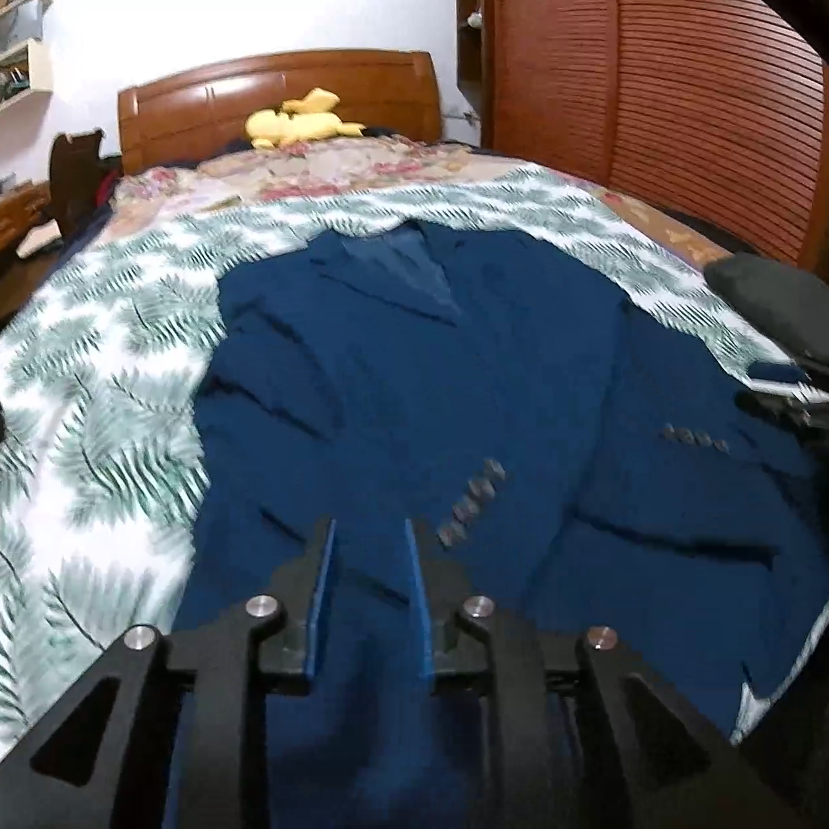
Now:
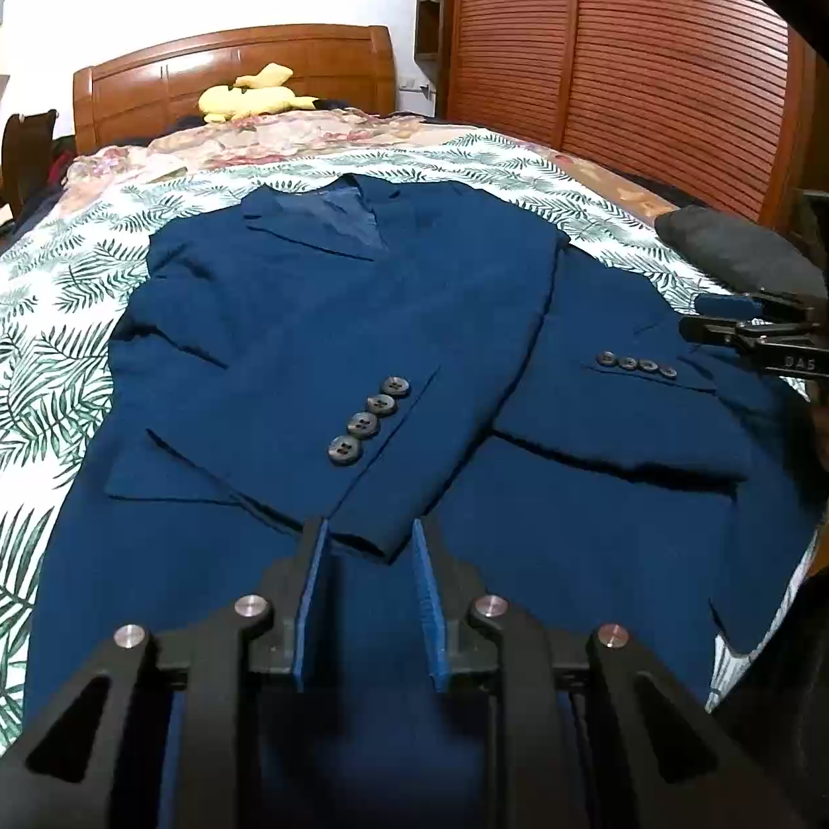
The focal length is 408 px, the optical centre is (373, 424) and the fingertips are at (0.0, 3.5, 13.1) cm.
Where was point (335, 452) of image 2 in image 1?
[445, 538]
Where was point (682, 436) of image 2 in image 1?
[731, 512]
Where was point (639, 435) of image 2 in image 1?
[695, 509]
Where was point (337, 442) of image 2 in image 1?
[445, 526]
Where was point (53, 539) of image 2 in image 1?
[178, 613]
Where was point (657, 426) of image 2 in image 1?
[711, 502]
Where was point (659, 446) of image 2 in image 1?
[711, 521]
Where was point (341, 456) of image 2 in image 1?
[450, 541]
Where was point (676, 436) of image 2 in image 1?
[726, 512]
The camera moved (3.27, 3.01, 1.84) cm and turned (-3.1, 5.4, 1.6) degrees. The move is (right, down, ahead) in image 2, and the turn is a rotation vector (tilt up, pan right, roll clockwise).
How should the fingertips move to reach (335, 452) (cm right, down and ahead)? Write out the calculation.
Same point in image 1: (445, 538)
Lens distortion: small
Corrected for the turn = (445, 538) rotated by (3.1, -5.4, -1.6) degrees = (408, 512)
Disparity in x = 408 - 335 = 73 px
Pixels from centre = 408 - 373 = 35 px
Depth = (focal length * move right - pixels from centre * move ahead) / disparity = (408 * 3.27 - 35 * 1.84) / 73 = (1334.16 - 64.4) / 73 = 1269.76 / 73 = 17.4 cm
Right of the camera = (x - centre x) * depth / focal length = (335 - 373) * 17.4 / 408 = -1.6 cm
Down from the camera = (y - centre y) * depth / focal length = (452 - 424) * 17.4 / 408 = 1.2 cm
Offset = (right, down, depth) - fingertips = (-1.6, 1.2, 17.4) - (0.0, 3.5, 13.1) = (-1.6, -2.3, 4.3) cm
Between the fingers? no
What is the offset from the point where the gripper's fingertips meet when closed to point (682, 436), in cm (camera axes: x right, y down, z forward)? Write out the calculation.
Same point in image 1: (731, 512)
Lens distortion: too large to triangulate
Estimated depth ≈ 16.9 cm
Right of the camera ≈ 16.3 cm
Down from the camera ≈ 0.7 cm
Offset = (right, down, depth) - fingertips = (16.3, 0.7, 16.9) - (0.0, 3.5, 13.1) = (16.3, -2.8, 3.8) cm
Between the fingers? no
